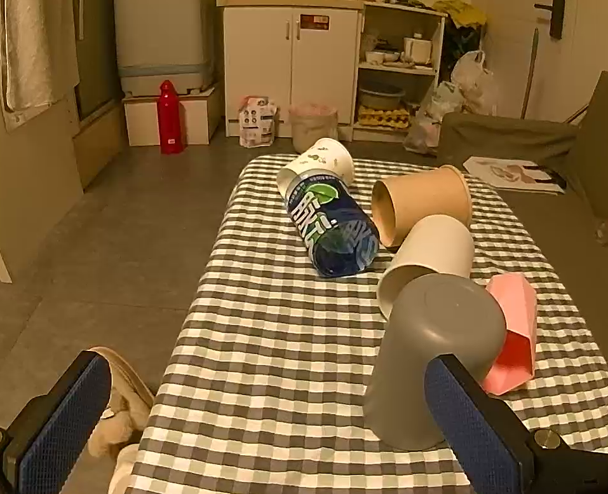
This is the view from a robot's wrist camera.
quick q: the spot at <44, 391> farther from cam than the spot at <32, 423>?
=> Yes.
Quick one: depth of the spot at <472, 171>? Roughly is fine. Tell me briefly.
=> Looks like 113 cm.
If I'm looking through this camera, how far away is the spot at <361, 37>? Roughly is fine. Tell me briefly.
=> Approximately 196 cm.
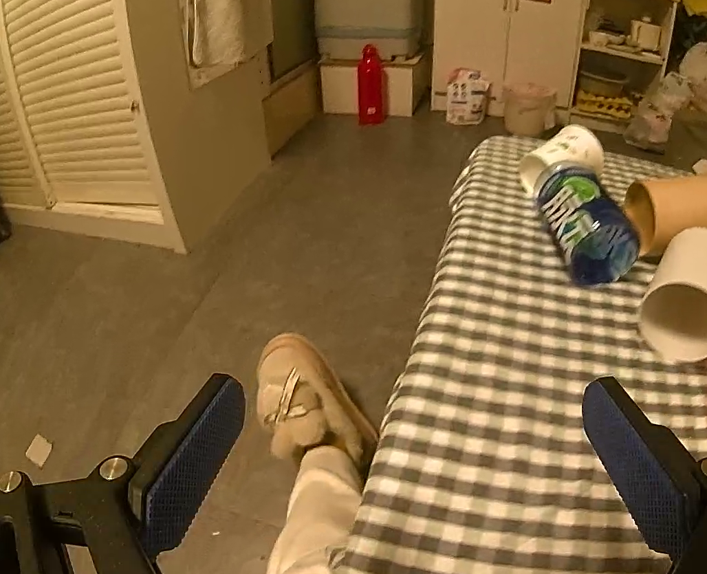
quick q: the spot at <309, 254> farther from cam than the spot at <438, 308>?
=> Yes.
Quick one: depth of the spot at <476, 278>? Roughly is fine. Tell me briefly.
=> Looks like 33 cm.
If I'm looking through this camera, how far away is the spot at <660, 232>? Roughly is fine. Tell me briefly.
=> Approximately 29 cm.
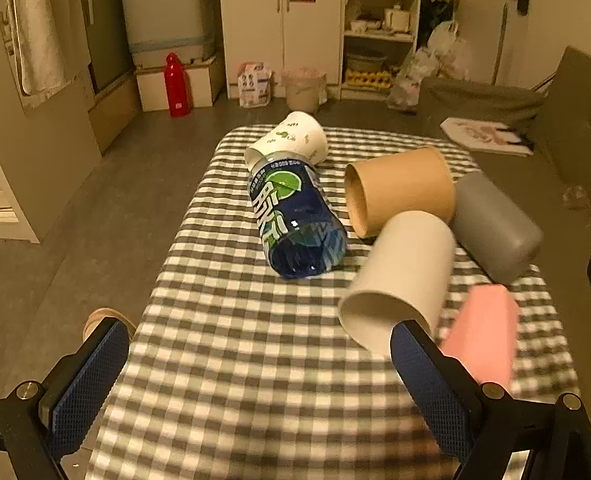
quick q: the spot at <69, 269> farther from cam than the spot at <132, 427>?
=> Yes.
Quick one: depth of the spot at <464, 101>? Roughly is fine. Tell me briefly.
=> Looks like 101 cm.
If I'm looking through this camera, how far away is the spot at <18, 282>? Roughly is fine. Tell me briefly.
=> Approximately 82 cm.
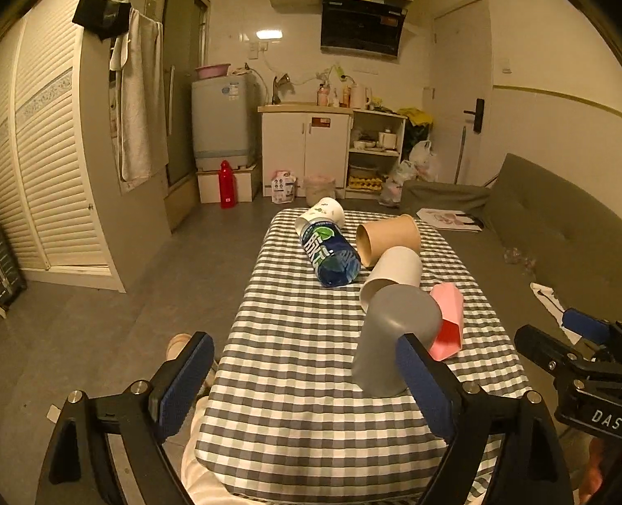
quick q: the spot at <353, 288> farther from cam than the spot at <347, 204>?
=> No.
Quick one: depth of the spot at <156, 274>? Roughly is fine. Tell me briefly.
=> Looks like 116 cm.
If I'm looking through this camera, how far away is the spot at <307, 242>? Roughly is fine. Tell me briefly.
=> Approximately 40 cm.
